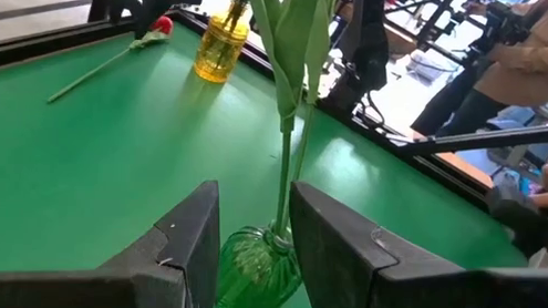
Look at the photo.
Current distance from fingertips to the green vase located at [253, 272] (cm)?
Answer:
17.8
